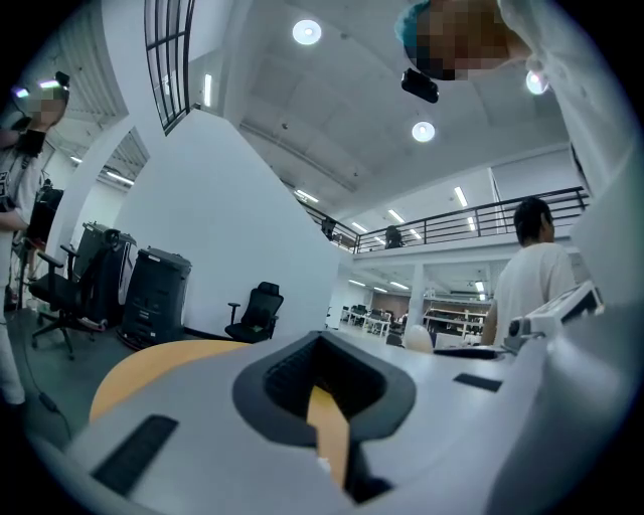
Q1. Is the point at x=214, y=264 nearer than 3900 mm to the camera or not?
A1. Yep.

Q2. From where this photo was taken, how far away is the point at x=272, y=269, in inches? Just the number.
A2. 92.6

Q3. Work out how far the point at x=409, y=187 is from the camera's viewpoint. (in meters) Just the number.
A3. 4.101

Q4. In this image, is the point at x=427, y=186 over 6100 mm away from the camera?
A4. Nope.

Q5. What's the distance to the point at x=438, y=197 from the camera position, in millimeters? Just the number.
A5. 4676

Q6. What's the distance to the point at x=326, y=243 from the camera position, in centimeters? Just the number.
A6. 311.5

